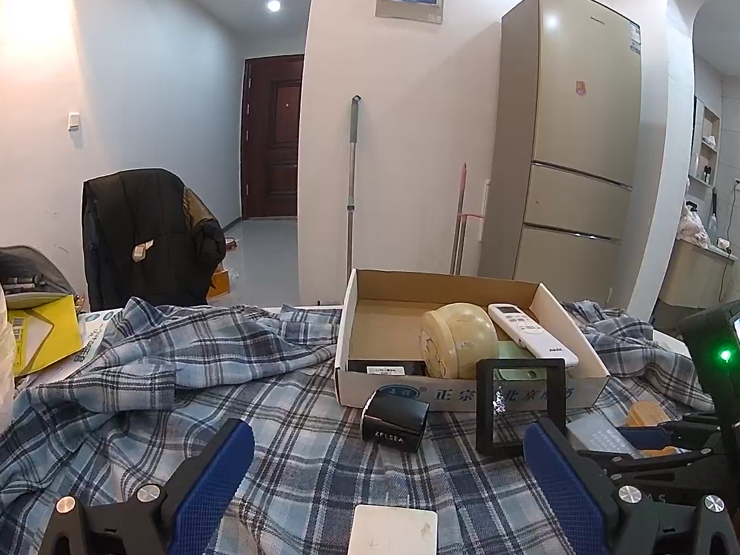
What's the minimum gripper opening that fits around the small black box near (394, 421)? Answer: About 4.3 centimeters
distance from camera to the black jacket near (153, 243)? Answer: About 107.1 centimeters
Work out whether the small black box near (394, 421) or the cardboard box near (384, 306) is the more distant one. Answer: The cardboard box
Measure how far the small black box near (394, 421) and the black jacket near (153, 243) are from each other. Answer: About 130.8 centimeters
